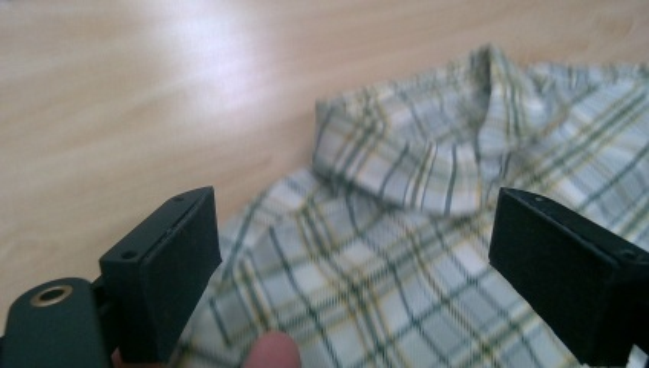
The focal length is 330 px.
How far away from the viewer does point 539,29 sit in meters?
0.260

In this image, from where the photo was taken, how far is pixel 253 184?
151 mm

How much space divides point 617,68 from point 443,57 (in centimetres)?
13.4

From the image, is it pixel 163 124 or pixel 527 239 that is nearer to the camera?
pixel 527 239

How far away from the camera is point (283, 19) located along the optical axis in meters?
0.231

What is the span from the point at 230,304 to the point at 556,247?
0.332 ft

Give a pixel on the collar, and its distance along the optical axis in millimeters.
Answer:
[427, 154], 149 millimeters

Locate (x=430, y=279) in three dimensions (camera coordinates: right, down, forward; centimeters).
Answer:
(4.3, 3.9, 13.4)

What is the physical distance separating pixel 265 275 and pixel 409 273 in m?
0.057

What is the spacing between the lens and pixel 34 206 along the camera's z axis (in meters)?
0.135

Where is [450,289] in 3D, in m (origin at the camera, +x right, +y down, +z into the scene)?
(0.051, 0.042, 0.133)

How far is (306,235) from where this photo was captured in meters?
0.132

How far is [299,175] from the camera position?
143 millimetres

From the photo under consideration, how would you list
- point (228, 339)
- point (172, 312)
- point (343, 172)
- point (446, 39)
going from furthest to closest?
point (446, 39)
point (343, 172)
point (228, 339)
point (172, 312)

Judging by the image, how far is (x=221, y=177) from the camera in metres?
0.152

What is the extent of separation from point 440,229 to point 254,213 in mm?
79

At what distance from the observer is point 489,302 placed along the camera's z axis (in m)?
0.132

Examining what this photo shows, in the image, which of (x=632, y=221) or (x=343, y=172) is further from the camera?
(x=632, y=221)
